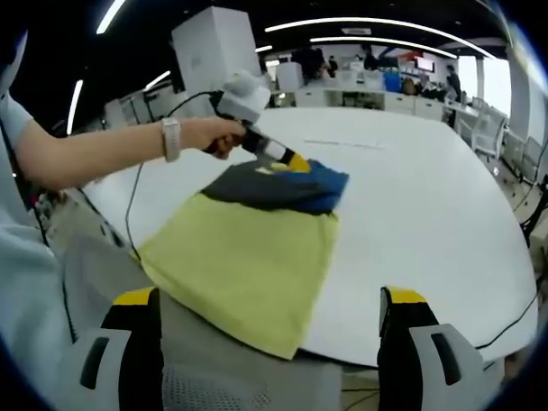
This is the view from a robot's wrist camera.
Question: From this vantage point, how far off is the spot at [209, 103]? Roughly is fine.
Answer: 9 ft

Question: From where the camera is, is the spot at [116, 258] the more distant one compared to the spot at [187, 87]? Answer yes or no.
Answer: no

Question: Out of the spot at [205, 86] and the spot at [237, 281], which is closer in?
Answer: the spot at [237, 281]

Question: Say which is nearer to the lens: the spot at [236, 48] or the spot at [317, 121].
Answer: the spot at [317, 121]

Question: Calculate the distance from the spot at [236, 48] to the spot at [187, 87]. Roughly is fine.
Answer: 4 ft

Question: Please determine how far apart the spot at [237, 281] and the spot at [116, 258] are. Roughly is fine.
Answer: 1 ft

